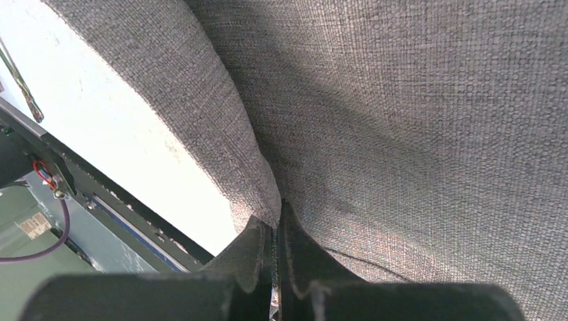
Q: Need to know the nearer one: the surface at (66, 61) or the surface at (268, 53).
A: the surface at (268, 53)
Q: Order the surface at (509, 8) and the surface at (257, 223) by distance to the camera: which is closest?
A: the surface at (509, 8)
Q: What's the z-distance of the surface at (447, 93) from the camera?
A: approximately 8.8 cm
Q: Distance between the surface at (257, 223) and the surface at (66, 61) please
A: approximately 21.4 cm
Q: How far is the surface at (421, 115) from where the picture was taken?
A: approximately 9.6 cm
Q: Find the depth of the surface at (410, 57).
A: approximately 8.9 cm
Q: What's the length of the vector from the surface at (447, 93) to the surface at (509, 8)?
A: approximately 2.2 cm
